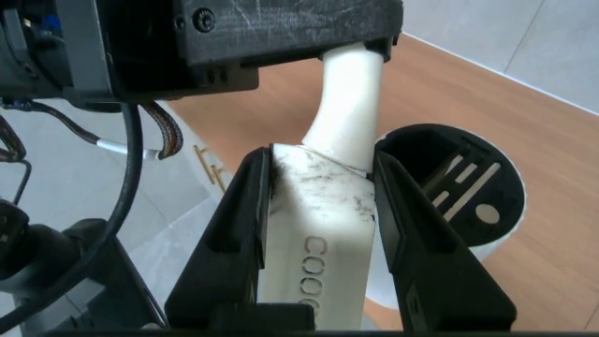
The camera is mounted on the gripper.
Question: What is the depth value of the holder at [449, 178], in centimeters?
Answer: 30.0 cm or so.

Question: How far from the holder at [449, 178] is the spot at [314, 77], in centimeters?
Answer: I'd say 51.2 cm.

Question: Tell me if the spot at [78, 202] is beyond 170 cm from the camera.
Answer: no

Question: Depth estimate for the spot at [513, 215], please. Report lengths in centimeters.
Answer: About 26.7 cm.

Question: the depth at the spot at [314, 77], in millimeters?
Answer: The depth is 744 mm.

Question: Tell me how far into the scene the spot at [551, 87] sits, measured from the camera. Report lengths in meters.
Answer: Approximately 0.618 m.

